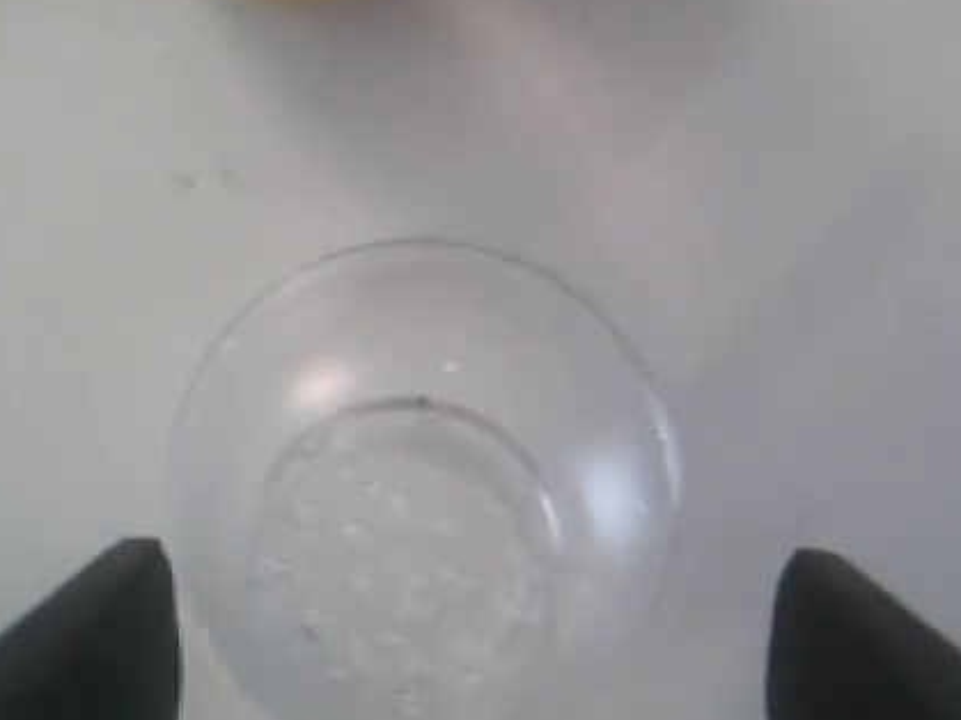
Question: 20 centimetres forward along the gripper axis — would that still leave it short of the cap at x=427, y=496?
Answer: no

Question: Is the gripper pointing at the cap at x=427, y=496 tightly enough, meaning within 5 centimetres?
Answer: yes

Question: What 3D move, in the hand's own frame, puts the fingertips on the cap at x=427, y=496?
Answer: 0.7 centimetres left, 2.5 centimetres down, 8.9 centimetres forward

